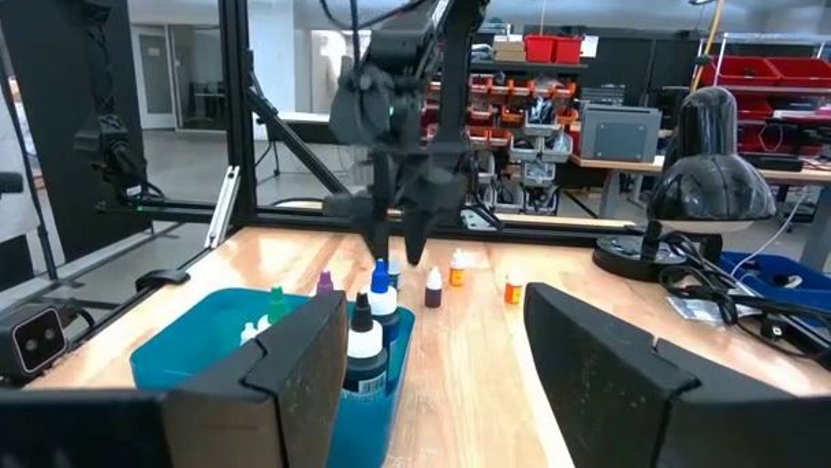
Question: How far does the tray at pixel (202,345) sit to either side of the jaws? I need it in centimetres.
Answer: 17.3 cm left

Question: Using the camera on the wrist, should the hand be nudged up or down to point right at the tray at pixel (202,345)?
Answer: down

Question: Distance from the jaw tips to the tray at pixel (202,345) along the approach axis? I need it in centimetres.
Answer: about 21.6 cm

